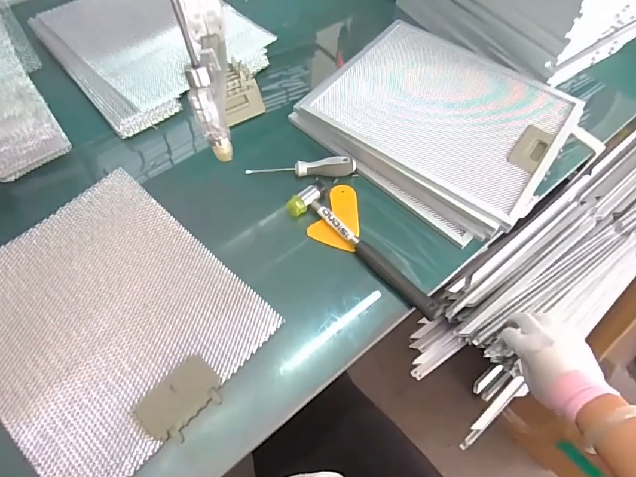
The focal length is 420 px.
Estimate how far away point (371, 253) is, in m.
0.533
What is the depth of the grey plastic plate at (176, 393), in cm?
45.2
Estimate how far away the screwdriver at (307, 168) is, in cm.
59.8
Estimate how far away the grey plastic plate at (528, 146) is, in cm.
58.8
